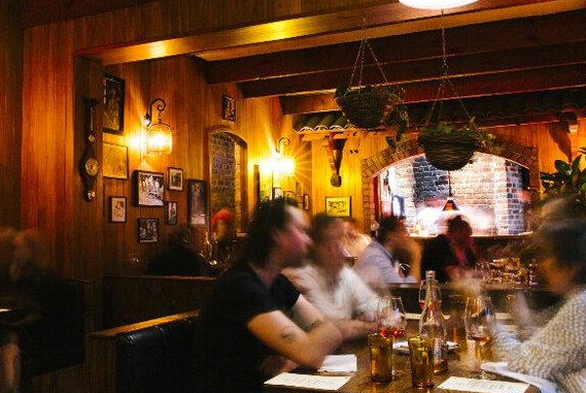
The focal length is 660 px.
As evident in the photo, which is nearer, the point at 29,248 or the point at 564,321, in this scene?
the point at 564,321

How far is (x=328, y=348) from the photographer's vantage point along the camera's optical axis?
8.03ft

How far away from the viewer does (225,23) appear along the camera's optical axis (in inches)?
190

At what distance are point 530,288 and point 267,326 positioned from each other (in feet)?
10.3

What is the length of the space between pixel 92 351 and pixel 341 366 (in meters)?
0.97

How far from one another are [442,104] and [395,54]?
9.47ft

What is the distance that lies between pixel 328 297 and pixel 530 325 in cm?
100

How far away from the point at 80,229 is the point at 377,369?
3.77m

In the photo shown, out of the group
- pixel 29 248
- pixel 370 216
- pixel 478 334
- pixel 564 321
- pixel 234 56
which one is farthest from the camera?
pixel 370 216

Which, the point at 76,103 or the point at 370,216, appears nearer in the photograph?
the point at 76,103

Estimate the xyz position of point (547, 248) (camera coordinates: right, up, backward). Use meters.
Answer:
(0.91, -0.18, -2.51)

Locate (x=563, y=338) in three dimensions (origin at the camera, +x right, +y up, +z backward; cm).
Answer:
(87, -46, -228)

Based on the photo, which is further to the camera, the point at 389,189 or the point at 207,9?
the point at 389,189

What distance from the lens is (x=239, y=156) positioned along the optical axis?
29.5ft

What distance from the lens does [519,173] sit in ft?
41.2

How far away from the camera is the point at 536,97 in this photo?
9660 millimetres

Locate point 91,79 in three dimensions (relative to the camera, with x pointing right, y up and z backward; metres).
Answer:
(-1.75, 1.01, -5.59)

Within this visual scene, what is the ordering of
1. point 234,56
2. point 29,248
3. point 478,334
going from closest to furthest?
point 478,334 < point 29,248 < point 234,56

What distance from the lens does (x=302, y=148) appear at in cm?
1125

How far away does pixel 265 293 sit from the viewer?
247cm

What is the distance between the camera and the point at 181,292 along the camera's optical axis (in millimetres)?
5257

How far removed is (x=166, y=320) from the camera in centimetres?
291

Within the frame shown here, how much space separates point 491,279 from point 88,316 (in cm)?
330
